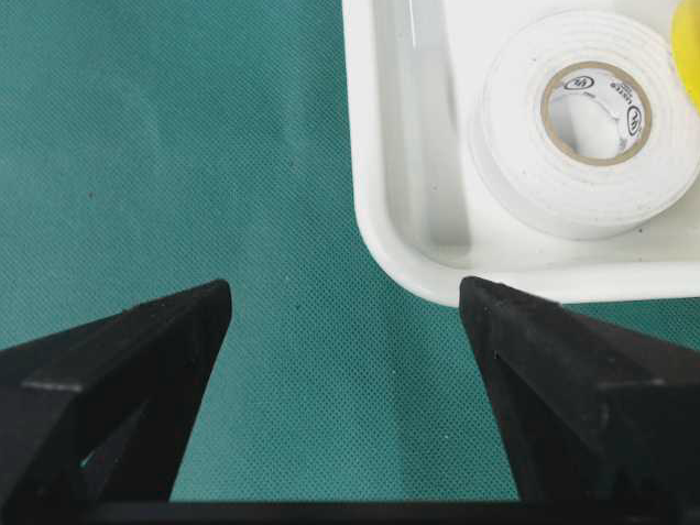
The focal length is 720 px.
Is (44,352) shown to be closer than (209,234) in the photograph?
Yes

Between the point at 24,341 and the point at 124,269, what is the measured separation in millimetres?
40

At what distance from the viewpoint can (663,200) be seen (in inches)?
9.17

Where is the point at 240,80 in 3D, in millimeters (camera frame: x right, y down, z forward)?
(-40, -66, 259)

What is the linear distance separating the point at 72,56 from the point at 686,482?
24.7 centimetres

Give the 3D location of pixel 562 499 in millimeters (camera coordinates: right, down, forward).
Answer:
(34, 38, 113)

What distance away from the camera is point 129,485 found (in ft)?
0.381

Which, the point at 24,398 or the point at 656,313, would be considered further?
the point at 656,313

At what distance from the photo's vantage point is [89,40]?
0.260 meters

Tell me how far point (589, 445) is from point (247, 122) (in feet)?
0.627

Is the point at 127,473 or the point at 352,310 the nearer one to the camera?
the point at 127,473

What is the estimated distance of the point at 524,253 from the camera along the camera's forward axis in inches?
9.70

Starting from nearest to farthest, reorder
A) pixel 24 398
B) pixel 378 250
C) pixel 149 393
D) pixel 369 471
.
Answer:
pixel 24 398
pixel 149 393
pixel 378 250
pixel 369 471

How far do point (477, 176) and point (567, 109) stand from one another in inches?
1.64

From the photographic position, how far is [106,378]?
0.313 feet

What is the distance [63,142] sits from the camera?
0.251 metres

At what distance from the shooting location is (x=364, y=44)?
0.213 m

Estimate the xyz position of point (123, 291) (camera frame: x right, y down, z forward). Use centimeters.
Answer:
(-7.6, 1.0, 23.9)

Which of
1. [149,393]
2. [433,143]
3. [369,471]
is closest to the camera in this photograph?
[149,393]

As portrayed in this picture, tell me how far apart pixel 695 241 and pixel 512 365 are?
0.526ft

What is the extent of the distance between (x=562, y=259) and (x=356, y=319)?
0.244 feet

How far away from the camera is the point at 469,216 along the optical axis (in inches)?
9.80

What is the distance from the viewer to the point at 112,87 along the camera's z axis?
256mm
